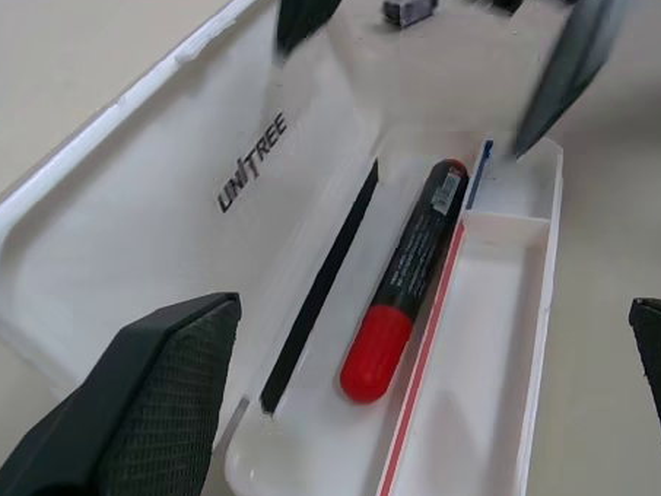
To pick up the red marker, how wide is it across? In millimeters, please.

Around 17 mm.

